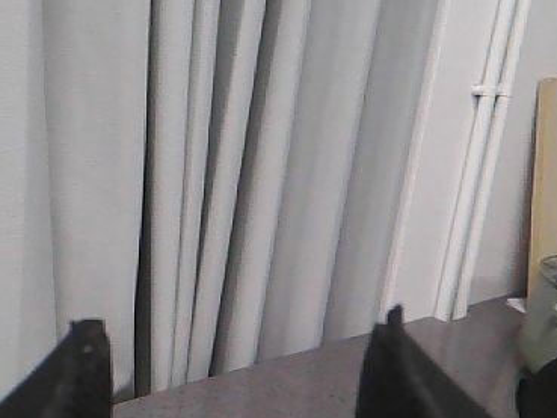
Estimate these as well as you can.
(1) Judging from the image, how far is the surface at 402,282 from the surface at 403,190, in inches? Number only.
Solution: 5.5
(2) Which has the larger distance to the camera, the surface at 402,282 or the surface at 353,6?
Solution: surface at 402,282
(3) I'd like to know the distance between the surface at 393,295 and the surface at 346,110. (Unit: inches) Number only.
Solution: 12.1
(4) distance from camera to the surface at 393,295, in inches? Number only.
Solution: 42.7
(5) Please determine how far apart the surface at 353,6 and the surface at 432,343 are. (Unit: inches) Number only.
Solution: 18.6
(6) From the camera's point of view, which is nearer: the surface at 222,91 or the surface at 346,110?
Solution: surface at 222,91
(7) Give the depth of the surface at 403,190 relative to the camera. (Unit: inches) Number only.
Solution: 41.0
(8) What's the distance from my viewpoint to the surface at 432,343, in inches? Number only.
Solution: 41.3
